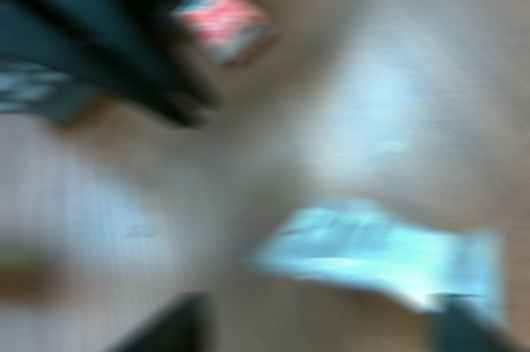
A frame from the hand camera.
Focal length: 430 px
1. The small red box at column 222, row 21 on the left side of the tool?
yes
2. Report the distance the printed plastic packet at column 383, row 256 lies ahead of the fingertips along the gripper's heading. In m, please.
I'd say 0.163 metres.
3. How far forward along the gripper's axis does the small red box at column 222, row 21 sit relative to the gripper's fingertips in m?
Still 0.335 metres.
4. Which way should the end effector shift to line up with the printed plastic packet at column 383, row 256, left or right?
Right, that's it.
